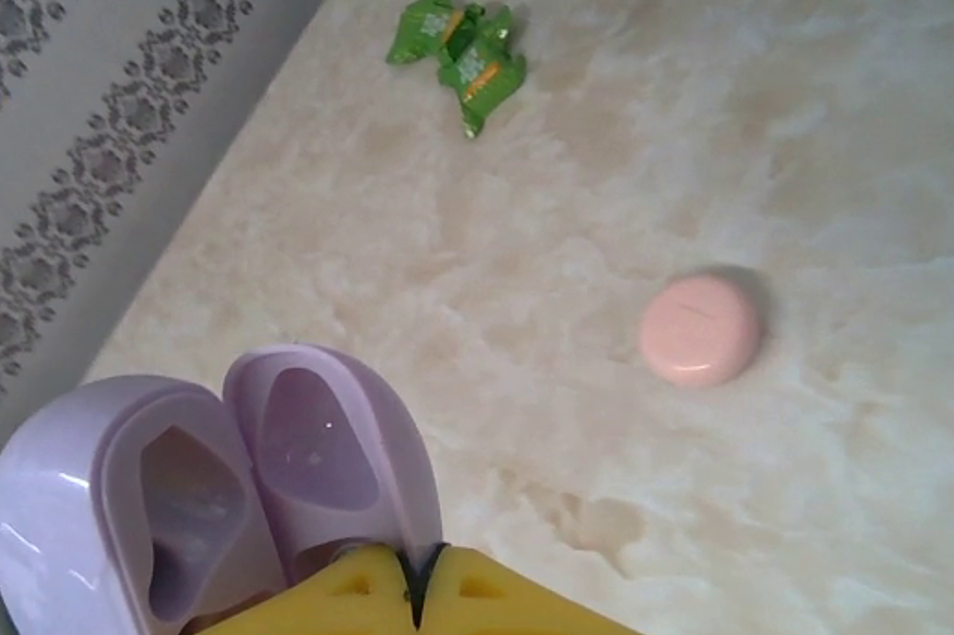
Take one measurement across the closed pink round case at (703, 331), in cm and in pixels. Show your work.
Real span ≈ 5.0 cm
Edges: (703, 271), (703, 387)
Span in the image = 387 - 271 = 116 px
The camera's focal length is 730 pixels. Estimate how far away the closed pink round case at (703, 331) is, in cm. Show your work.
Distance from the camera = focal length × real span / span in the image = 730 × 5.0 / 116 = 31.5 cm
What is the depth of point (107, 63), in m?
0.657
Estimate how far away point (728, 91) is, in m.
0.362
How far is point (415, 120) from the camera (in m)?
0.520
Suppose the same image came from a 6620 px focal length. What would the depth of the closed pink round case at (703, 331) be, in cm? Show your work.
Distance from the camera = focal length × real span / span in the image = 6620 × 5.0 / 116 = 285.3 cm
